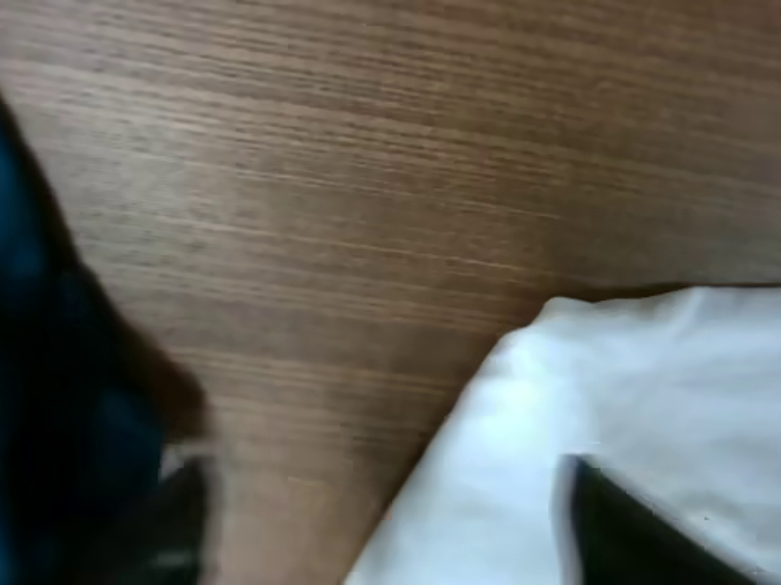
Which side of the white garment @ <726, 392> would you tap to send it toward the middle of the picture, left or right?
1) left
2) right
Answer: 2)
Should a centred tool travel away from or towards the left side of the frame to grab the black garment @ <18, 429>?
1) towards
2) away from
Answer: 1)
